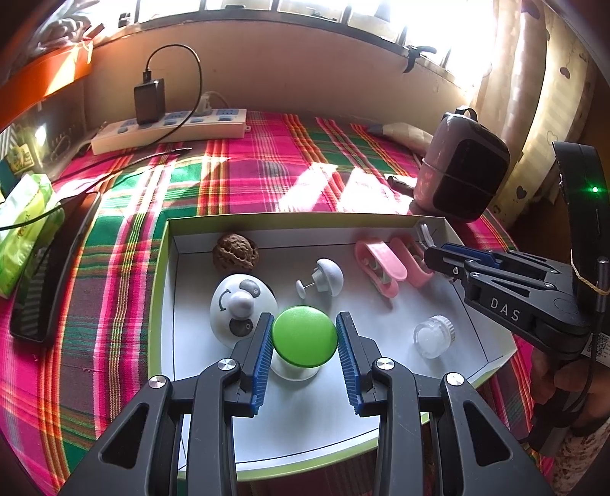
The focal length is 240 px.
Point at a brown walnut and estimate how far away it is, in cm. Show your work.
Pixel: (235, 252)
Edge pixels: (212, 254), (258, 252)
Size in pixels = sqrt((258 - 212)^2 + (254 - 252)^2) = 46 px
Physical size: about 2.9 cm
Depth = focal length * physical size / size in pixels = 240 * 2.9 / 46 = 15.1 cm
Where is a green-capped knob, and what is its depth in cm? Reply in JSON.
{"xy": [305, 338], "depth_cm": 10.6}
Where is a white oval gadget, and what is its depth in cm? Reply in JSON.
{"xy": [243, 305], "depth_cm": 12.0}
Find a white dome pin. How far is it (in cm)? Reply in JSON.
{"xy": [325, 276], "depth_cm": 14.5}
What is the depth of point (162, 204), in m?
0.185
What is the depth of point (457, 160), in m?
0.198
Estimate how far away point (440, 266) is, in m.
0.162
